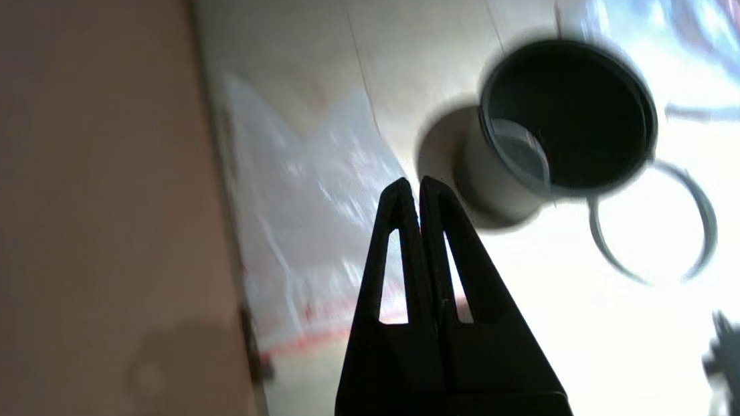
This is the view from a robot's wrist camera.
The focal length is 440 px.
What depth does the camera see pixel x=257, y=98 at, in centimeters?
I'd estimate 73.5 centimeters.

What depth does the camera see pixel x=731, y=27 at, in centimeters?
I'd estimate 91.6 centimeters.

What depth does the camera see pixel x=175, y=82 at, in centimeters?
I'd estimate 66.0 centimeters.

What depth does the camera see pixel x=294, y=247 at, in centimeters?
I'd estimate 73.9 centimeters.

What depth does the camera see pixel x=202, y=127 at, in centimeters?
I'd estimate 75.7 centimeters.

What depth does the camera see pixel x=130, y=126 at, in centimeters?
I'd estimate 44.5 centimeters.

